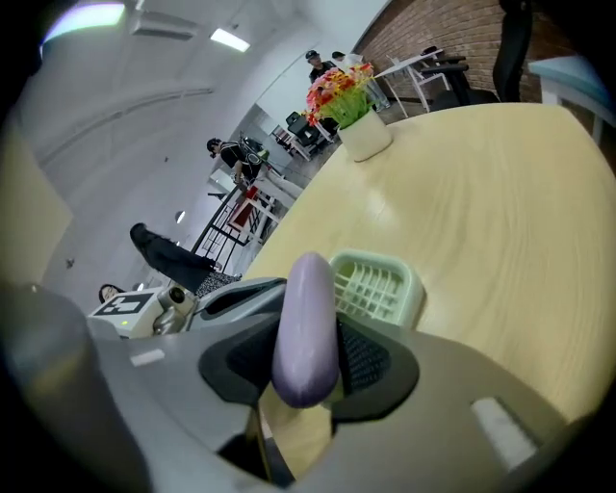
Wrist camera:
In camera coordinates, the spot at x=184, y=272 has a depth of 100.5 cm.
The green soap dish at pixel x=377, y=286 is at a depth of 11.6 cm.
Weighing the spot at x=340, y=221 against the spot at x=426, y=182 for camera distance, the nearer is the spot at x=426, y=182.
